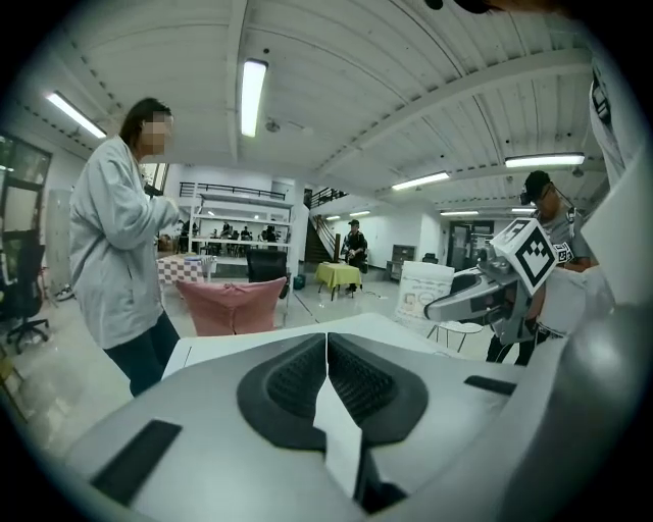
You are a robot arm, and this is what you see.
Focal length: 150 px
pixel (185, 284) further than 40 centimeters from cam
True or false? true
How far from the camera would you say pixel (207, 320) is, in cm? Maybe 75 centimeters.
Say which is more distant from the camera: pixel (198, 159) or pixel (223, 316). Pixel (198, 159) is the farther one.
